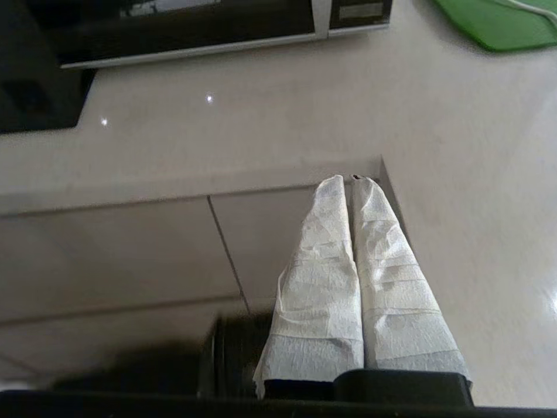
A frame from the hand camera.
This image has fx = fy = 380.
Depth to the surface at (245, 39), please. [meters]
~0.561 meters
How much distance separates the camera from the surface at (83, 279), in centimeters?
~65.1 centimeters
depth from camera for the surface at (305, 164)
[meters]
~0.453 meters
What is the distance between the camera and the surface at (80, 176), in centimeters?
~45.9 centimeters
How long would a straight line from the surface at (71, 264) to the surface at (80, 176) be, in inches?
~8.4 inches
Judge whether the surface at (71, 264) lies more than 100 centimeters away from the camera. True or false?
False
